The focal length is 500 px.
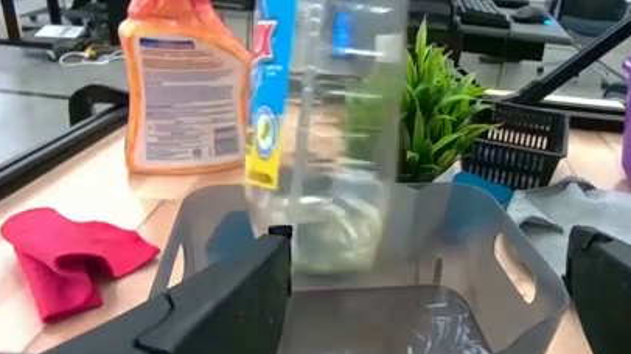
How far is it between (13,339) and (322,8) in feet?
0.882

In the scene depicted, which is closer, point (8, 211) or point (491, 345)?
point (491, 345)

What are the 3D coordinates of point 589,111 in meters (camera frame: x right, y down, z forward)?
(0.415, -0.100, 0.710)

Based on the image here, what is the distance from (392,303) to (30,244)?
0.244 metres

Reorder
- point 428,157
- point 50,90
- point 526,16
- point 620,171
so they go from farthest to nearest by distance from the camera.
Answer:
point 50,90
point 526,16
point 620,171
point 428,157

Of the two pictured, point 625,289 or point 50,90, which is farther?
point 50,90

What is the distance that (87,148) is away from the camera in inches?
22.85

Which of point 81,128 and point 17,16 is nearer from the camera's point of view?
point 81,128

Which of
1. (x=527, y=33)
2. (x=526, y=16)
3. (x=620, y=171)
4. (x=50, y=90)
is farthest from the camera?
(x=50, y=90)

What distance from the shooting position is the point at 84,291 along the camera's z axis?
35.0cm

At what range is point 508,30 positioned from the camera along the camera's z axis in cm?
109.0

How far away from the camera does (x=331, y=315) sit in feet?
1.116

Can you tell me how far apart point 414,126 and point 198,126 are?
243 mm

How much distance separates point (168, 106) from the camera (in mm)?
495

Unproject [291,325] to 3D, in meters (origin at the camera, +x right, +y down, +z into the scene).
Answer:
(-0.014, 0.096, 0.335)

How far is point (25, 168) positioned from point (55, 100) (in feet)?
10.491

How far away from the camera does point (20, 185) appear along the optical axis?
0.496m

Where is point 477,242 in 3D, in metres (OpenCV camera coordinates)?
(0.106, 0.043, 0.318)

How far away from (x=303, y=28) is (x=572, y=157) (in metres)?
0.509

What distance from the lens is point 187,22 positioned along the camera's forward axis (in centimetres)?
47.1

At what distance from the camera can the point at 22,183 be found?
498 mm

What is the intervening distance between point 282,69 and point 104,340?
0.158 metres

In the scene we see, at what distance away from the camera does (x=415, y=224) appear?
1.119ft
